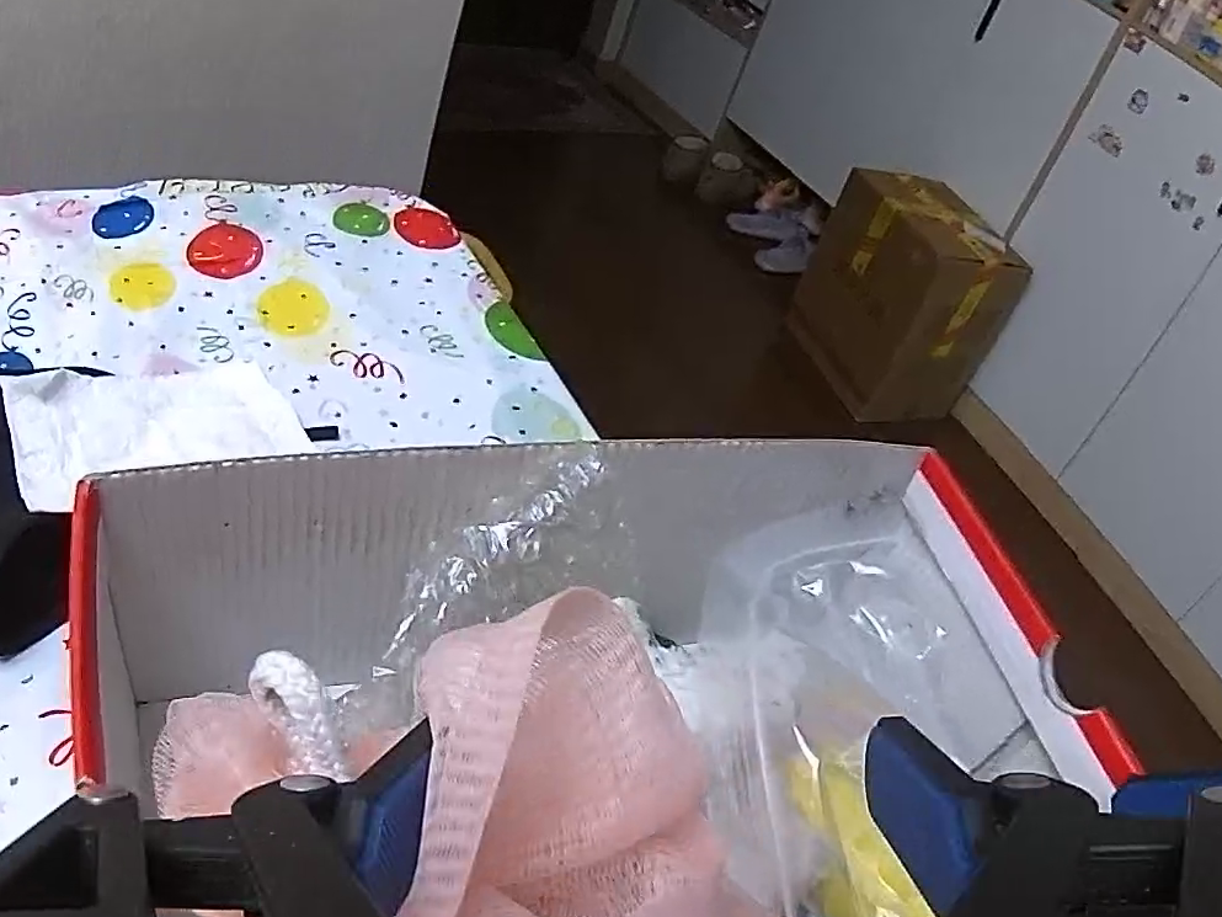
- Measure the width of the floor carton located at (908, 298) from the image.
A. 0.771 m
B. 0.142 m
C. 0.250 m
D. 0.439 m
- D
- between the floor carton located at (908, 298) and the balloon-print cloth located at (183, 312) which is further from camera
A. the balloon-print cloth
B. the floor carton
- B
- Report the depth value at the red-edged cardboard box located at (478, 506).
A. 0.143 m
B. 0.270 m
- B
